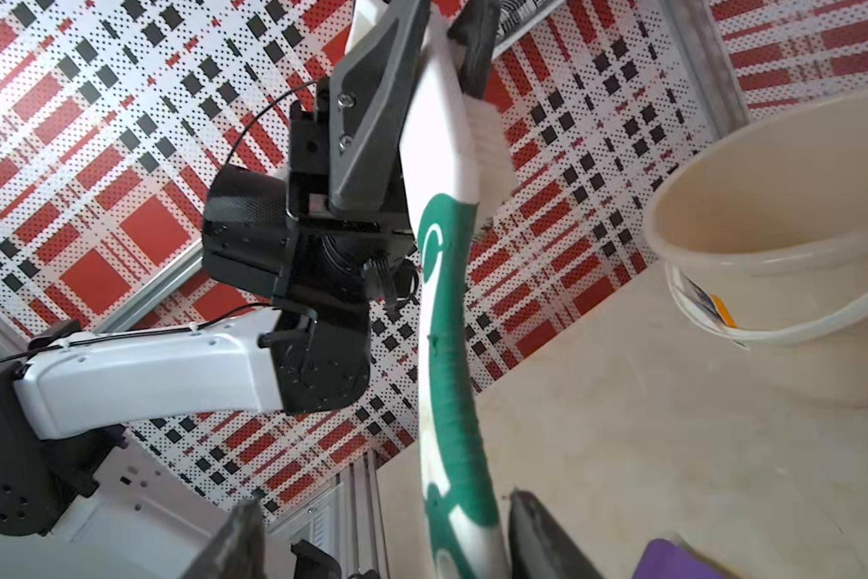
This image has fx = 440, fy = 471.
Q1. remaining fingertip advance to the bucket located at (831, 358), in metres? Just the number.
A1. 0.211

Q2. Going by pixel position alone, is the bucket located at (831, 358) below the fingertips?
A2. no

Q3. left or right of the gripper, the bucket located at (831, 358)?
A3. right

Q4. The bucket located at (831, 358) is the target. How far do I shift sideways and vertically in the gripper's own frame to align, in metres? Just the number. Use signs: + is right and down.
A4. [0.339, 0.108]

